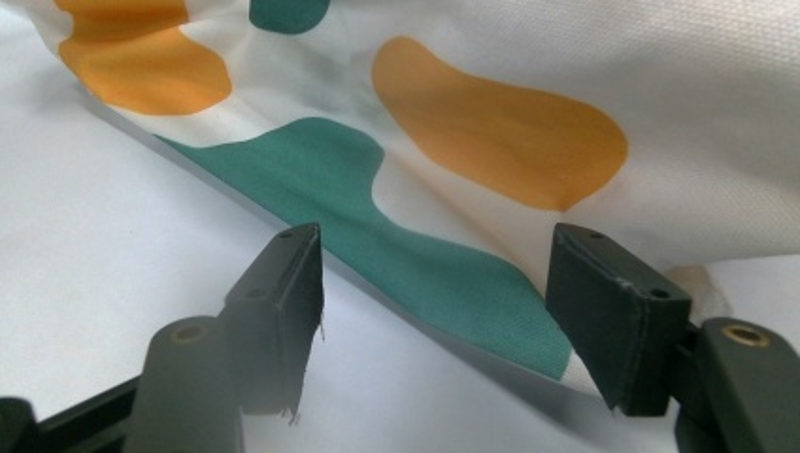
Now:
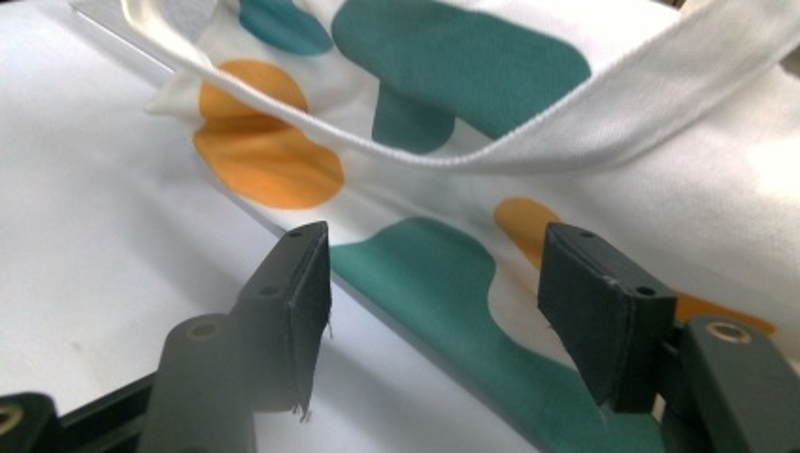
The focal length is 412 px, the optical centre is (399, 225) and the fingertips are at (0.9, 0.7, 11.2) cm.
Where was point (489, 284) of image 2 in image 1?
[375, 172]
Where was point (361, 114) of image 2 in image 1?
[243, 7]
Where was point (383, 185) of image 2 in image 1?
[271, 85]
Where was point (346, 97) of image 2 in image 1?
out of view
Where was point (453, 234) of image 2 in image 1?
[345, 133]
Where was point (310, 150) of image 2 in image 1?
[191, 52]
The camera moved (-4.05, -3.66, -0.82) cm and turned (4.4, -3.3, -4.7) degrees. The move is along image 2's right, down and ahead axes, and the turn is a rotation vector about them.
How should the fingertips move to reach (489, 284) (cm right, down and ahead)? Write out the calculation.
Match in image 1: (375, 172)
Lens distortion: small
With the camera's turn undone = (375, 172) rotated by (-4.4, 3.3, 4.7) degrees = (402, 203)
Disparity in x = 402 - 489 = -87 px
Pixels from centre = 402 - 399 = 3 px
Depth = (focal length * move right - pixels from centre * move ahead) / disparity = (412 * (-4.05) - 3 * (-0.82)) / (-87) = (-1668.6 - (-2.46)) / (-87) = -1666.14 / (-87) = 19.2 cm
Right of the camera = (x - centre x) * depth / focal length = (489 - 399) * 19.2 / 412 = 4.2 cm
Down from the camera = (y - centre y) * depth / focal length = (284 - 225) * 19.2 / 412 = 2.7 cm
From the fingertips = (right, down, depth) - fingertips = (4.2, 2.7, 19.2) - (0.9, 0.7, 11.2) = (3.3, 2.0, 8.0) cm
Between the fingers? no
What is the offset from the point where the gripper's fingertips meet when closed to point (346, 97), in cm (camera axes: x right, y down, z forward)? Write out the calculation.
Match in image 1: out of view, so can't triangulate
Depth by eye: about 20.6 cm
Right of the camera = (x - centre x) * depth / focal length = (346 - 399) * 20.6 / 412 = -2.7 cm
Down from the camera = (y - centre y) * depth / focal length = (97 - 225) * 20.6 / 412 = -6.4 cm
From the fingertips = (right, down, depth) - fingertips = (-2.7, -6.4, 20.6) - (0.9, 0.7, 11.2) = (-3.6, -7.1, 9.4) cm
Between the fingers? no
